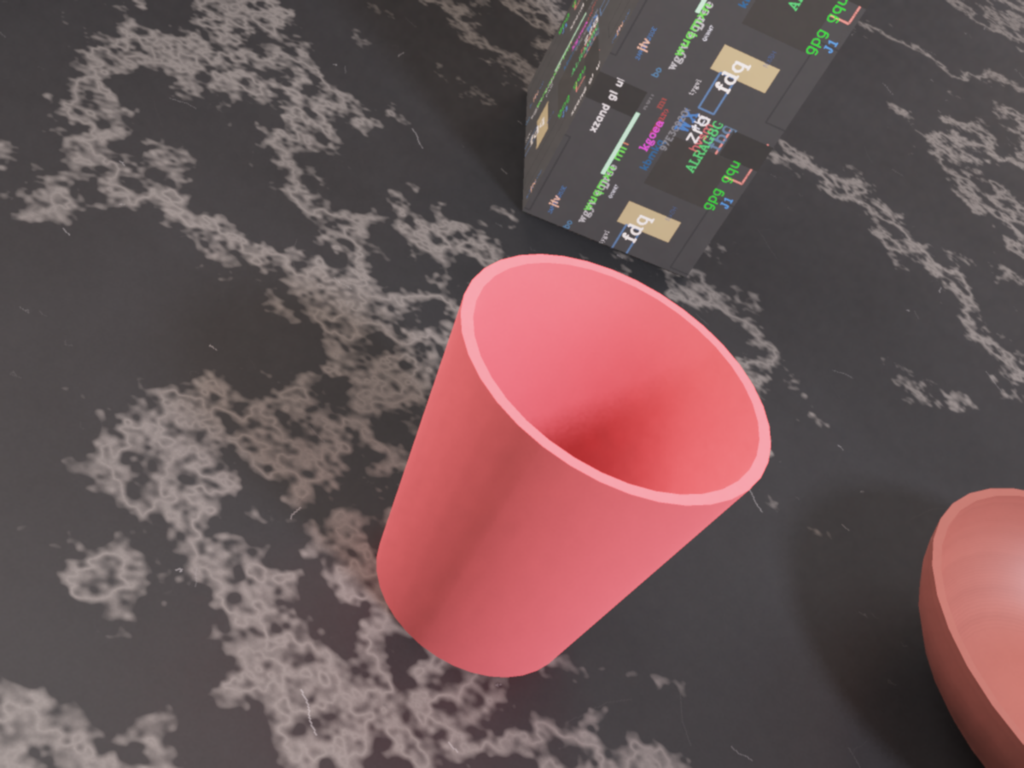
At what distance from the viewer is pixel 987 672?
423mm

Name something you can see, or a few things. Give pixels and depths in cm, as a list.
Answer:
- cup (531, 513): 29.3 cm

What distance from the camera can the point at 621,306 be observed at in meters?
0.343

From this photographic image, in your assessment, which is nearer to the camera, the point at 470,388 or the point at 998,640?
the point at 470,388

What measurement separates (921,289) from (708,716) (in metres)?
0.304

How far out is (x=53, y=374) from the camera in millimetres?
349

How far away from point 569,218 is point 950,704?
0.220 m

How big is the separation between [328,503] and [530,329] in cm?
7.1

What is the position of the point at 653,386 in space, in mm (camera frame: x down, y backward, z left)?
(1, -348, -36)

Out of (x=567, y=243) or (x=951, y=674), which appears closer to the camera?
(x=951, y=674)

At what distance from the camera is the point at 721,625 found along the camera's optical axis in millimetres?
391

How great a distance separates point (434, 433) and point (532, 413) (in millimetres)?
55

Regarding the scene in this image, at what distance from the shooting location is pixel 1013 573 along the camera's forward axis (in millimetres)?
449

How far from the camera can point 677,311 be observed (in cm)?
34.1

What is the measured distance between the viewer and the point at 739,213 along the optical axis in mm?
582

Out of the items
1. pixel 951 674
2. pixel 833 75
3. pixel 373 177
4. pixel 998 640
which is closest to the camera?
pixel 951 674

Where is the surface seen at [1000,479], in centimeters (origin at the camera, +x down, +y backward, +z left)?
(3.6, -51.8, -18.4)

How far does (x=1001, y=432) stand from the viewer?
1.786ft
